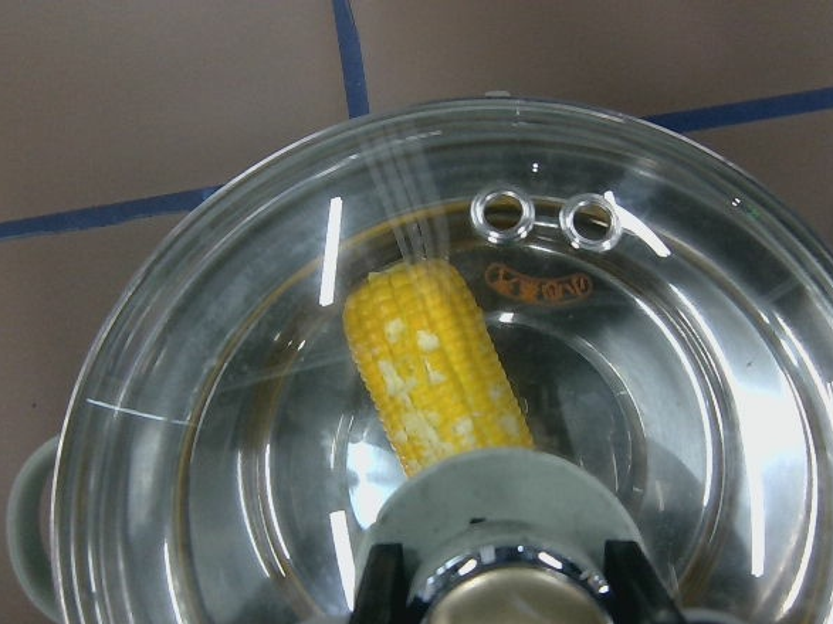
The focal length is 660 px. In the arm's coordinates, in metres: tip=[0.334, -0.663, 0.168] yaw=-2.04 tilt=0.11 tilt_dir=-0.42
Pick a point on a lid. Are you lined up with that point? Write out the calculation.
Lid: pixel (688, 348)
Going straight down, the gripper lands at: (502, 577)
Error right in the picture ≈ 0.075 m
Error up in the picture ≈ 0.053 m
Picture right, in the arm's axes = (cos(yaw), sin(yaw)) = (cos(-2.04), sin(-2.04)) = (-0.452, -0.892)
Picture up, in the arm's axes = (-sin(yaw), cos(yaw)) = (0.892, -0.452)
Move = error right * picture right + error up * picture up = 0.075 * (-0.452, -0.892) + 0.053 * (0.892, -0.452) = (0.013, -0.091) m
New position = tip + move = (0.334, -0.663) + (0.013, -0.091) = (0.347, -0.754) m
Length of the move = sqrt(0.013^2 + (-0.091)^2) = 0.092 m
Lined up (within 0.02 m)? 0.092 >= 0.02, so no
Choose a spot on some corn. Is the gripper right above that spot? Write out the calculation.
Corn: pixel (417, 336)
Going straight down, the gripper lands at: (502, 577)
Error right in the picture ≈ -0.023 m
Error up in the picture ≈ 0.059 m
Picture right, in the arm's axes = (cos(yaw), sin(yaw)) = (cos(-2.04), sin(-2.04)) = (-0.452, -0.892)
Picture up, in the arm's axes = (-sin(yaw), cos(yaw)) = (0.892, -0.452)
Move = error right * picture right + error up * picture up = -0.023 * (-0.452, -0.892) + 0.059 * (0.892, -0.452) = (0.063, -0.006) m
New position = tip + move = (0.334, -0.663) + (0.063, -0.006) = (0.397, -0.669) m
Length of the move = sqrt(0.063^2 + (-0.006)^2) = 0.063 m
Lined up (within 0.02 m)? 0.063 >= 0.02, so no
